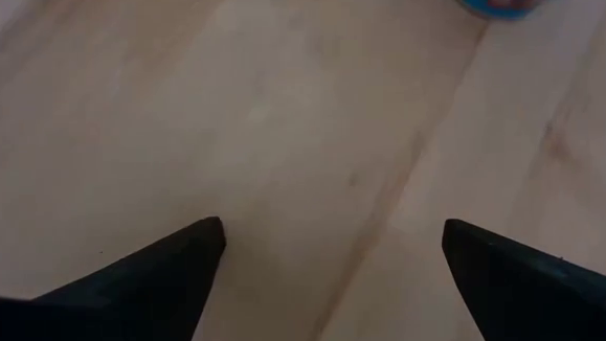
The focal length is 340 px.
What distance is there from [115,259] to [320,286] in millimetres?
65

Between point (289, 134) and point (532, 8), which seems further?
point (532, 8)

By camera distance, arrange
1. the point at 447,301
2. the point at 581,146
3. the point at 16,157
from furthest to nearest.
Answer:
the point at 581,146 > the point at 447,301 > the point at 16,157

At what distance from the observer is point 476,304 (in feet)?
0.29

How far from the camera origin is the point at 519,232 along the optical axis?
13.6 centimetres

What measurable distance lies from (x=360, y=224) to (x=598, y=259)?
0.11 m

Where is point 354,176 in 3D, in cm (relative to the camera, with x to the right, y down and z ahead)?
(1.9, 0.2, 12.3)

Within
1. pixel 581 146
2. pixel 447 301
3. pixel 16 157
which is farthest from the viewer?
pixel 581 146

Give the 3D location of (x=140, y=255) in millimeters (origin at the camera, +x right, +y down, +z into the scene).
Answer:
(-36, 19, 75)

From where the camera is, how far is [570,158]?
147 mm

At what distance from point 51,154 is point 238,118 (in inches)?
2.23

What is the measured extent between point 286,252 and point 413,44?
0.10 m

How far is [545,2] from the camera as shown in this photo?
0.502 ft

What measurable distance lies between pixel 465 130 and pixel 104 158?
0.430ft

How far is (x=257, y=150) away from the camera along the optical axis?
0.380 feet

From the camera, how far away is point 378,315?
0.12 m

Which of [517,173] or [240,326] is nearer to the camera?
[240,326]

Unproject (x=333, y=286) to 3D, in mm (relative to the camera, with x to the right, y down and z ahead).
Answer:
(10, 40, 116)

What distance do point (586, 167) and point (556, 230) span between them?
0.03 metres

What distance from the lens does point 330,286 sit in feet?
0.38

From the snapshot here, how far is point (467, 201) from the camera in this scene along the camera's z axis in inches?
5.21

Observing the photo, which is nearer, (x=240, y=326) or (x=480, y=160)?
(x=240, y=326)

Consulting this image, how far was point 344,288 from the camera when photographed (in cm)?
11.7
